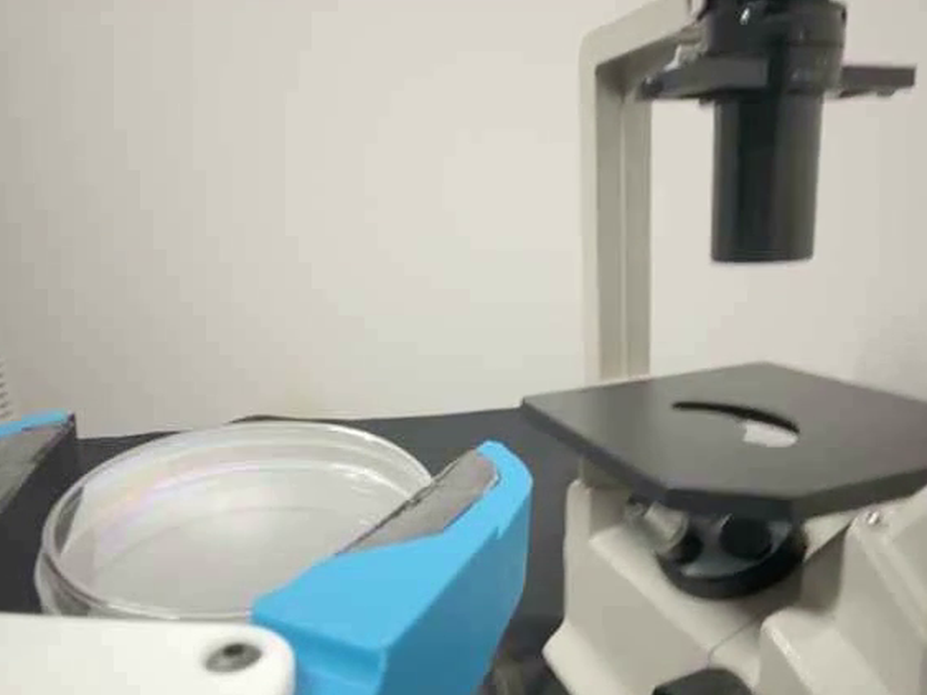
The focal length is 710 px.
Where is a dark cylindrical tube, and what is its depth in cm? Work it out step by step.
Position in the image: (766, 162)
Edges: (764, 261), (769, 93)
Span in pixels = √((769 - 764)² + (261 - 93)²) = 168 px
Physical span ≈ 7.3 cm
Depth = focal length · physical span / span in pixels = 710 · 7.3 / 168 = 30.9 cm
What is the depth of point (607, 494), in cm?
46.2
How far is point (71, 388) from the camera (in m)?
1.171
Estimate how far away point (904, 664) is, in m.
0.261
